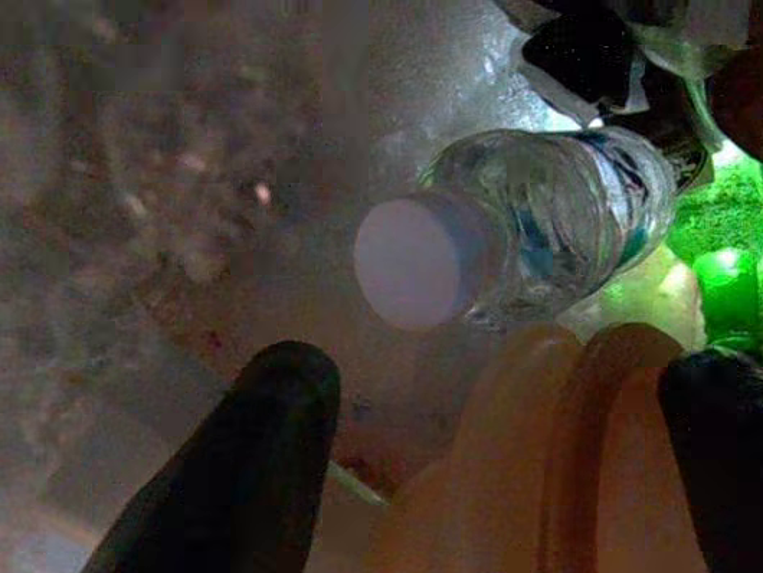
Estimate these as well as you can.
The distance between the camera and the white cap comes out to 13 centimetres.
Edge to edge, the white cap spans 3 centimetres.
